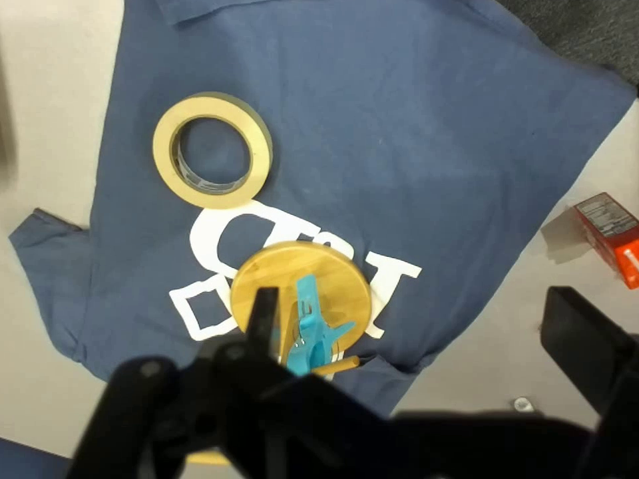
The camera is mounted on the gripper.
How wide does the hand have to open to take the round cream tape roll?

11.9 centimetres

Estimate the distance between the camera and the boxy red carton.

41.0 centimetres

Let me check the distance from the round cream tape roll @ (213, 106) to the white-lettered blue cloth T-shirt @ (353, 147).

13.7 centimetres

